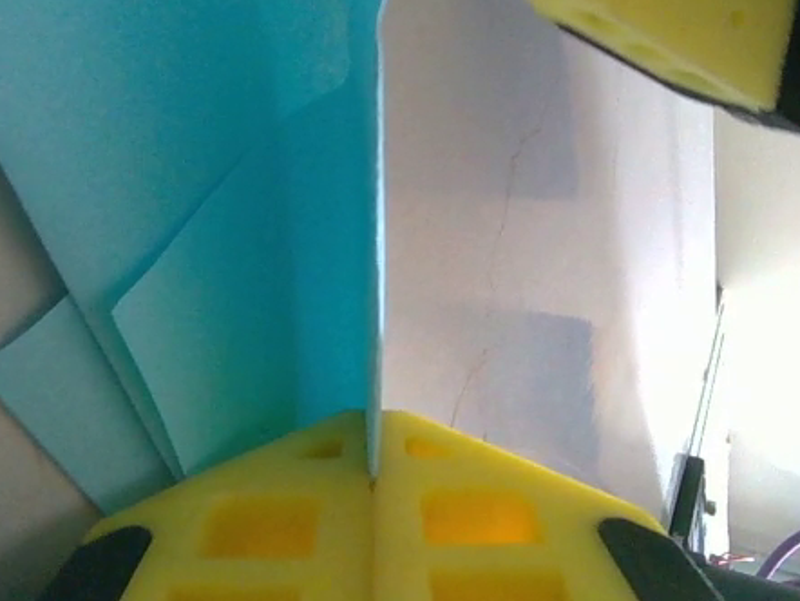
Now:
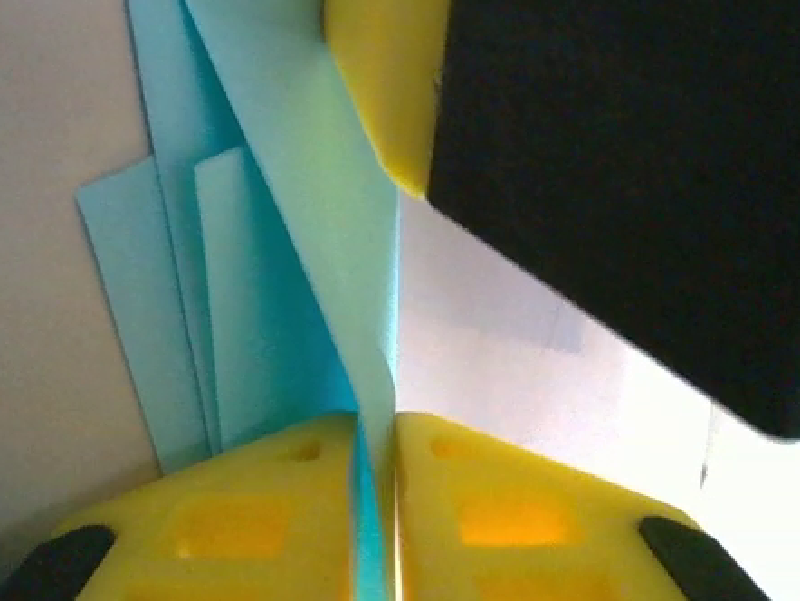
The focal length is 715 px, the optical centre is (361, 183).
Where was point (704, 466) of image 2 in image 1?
[719, 283]
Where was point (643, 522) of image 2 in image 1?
on the gripper
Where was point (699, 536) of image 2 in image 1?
on the gripper
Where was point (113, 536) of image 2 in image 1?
on the gripper
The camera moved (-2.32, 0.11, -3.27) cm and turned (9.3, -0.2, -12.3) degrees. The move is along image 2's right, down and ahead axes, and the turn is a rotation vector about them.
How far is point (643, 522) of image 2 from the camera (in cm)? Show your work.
Same point in image 1: it moves with the camera, so can't triangulate
Depth ≈ 6.2 cm
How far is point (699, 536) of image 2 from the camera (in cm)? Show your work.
Same point in image 1: it moves with the camera, so can't triangulate
Depth ≈ 6.1 cm
